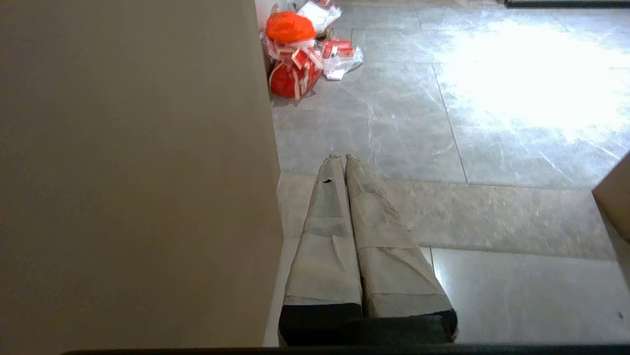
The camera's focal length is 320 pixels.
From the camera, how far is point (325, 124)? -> Approximately 1262 mm
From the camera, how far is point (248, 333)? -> Approximately 593 mm
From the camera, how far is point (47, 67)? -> Approximately 172 mm
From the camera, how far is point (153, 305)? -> Approximately 282 mm
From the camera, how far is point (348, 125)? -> Approximately 1253 mm
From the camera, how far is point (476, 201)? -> Approximately 977 mm
